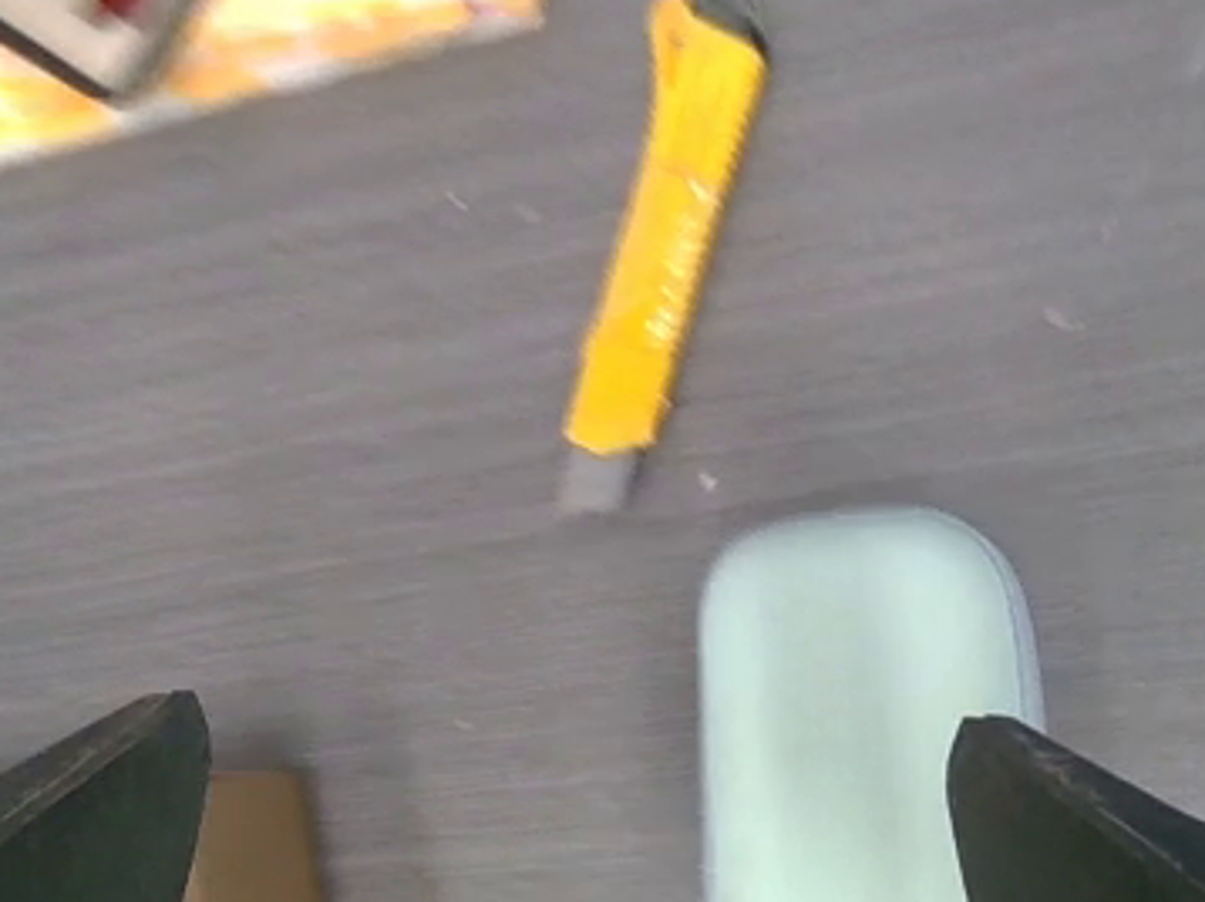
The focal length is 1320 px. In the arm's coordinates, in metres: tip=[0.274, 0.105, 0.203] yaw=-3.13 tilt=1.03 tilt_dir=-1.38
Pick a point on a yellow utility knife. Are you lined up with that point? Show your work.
Yellow utility knife: pixel (705, 35)
Going straight down, the gripper lands at: (771, 744)
Offset right in the image ≈ -0.020 m
Offset up in the image ≈ 0.184 m
Image right, in the arm's axes = (cos(yaw), sin(yaw)) = (cos(-3.13), sin(-3.13)) = (-1.000, -0.012)
Image up, in the arm's axes = (-sin(yaw), cos(yaw)) = (0.012, -1.000)
Move = offset right · image right + offset up · image up = -0.020 · (-1.000, -0.012) + 0.184 · (0.012, -1.000) = (0.022, -0.184) m
Target = tip + move = (0.274, 0.105) + (0.022, -0.184) = (0.296, -0.079) m
Distance to move = √(0.022² + (-0.184)²) = 0.185 m
Lined up (within 0.02 m)? 0.185 ≥ 0.02, so no
